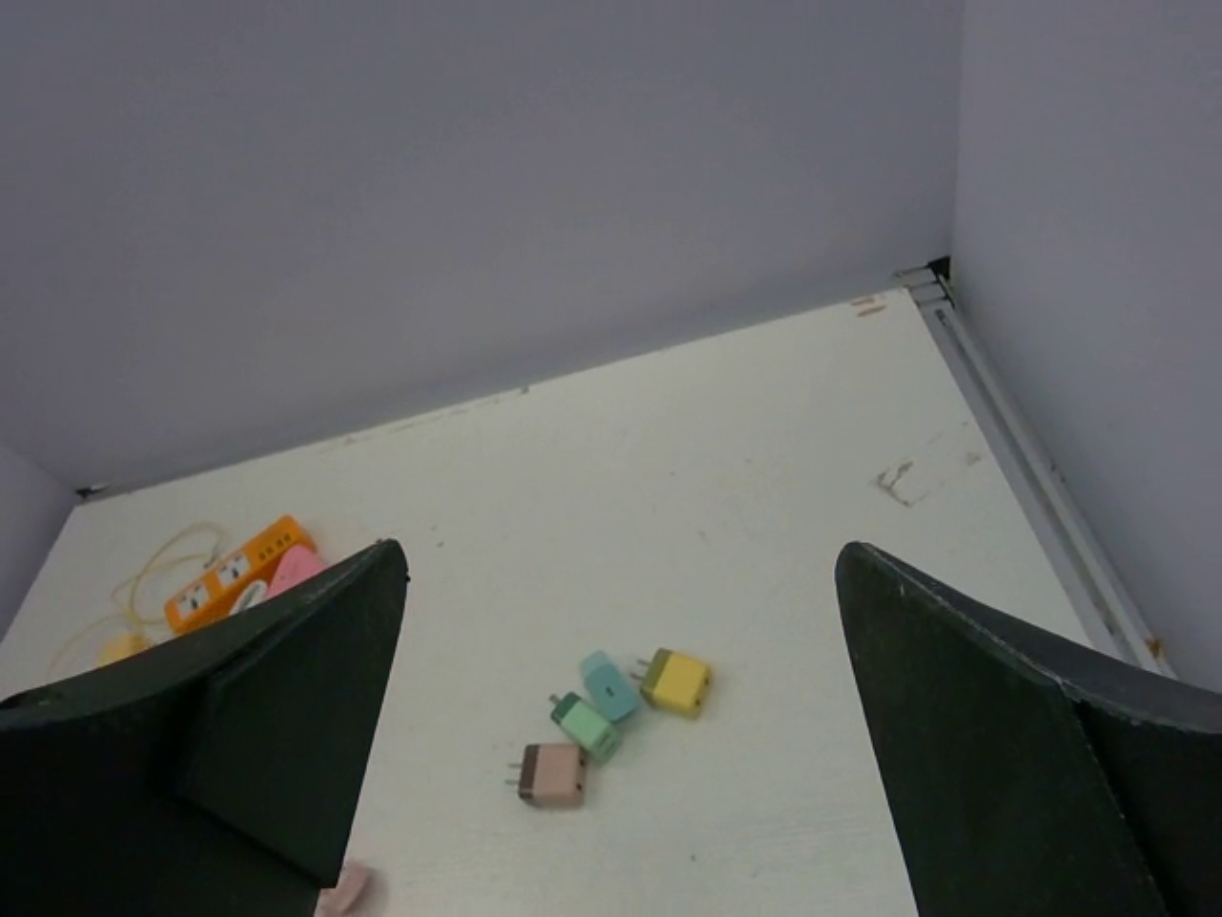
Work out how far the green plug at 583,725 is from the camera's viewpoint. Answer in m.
0.561 m
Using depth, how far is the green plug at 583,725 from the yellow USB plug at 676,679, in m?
0.079 m
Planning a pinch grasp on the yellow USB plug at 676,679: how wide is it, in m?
0.047 m
